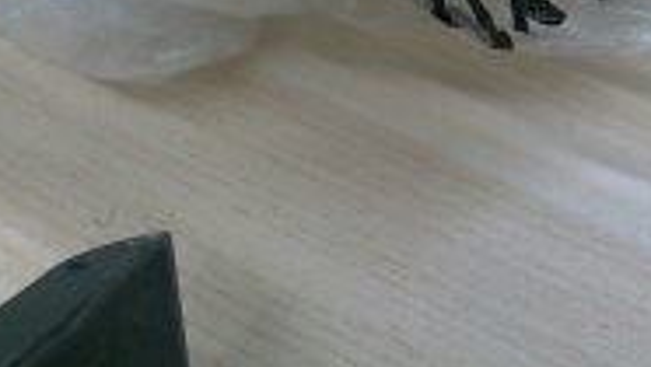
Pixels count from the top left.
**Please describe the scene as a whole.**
A pale surface with a wood-grain pattern fills most of the view. Crumpled translucent plastic lies along the upper edge, together with the lower part of a black object. A dark, pointed part, apparently a finger of the gripper, extends into the frame from one corner.

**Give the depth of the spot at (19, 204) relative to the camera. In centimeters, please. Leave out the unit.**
12.1

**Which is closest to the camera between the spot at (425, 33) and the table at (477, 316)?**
table at (477, 316)

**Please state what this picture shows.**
The picture shows a close view of a light, wood-grained surface with clear plastic and part of a black object at the top, and a dark gripper finger at the lower left.

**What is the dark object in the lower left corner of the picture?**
It appears to be a finger of the gripper.

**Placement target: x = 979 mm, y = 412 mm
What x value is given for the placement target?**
979 mm

